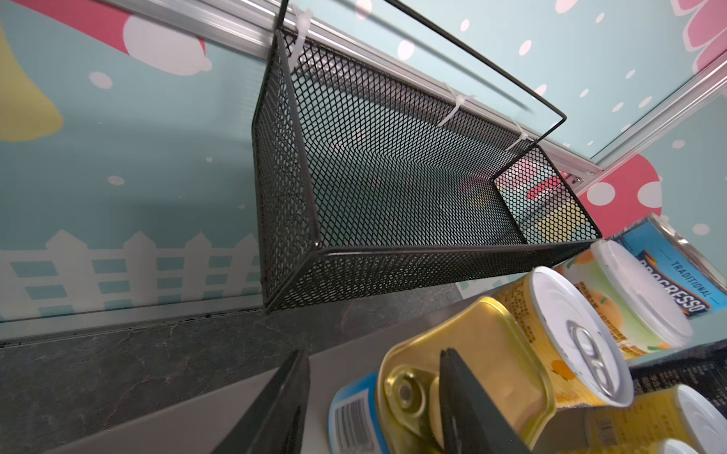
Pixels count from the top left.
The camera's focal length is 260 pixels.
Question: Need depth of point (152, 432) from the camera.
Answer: 95 millimeters

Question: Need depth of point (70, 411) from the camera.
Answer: 321 millimeters

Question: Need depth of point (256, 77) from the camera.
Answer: 224 millimeters

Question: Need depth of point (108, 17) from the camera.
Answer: 170 millimeters

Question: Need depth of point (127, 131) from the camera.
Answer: 226 millimeters

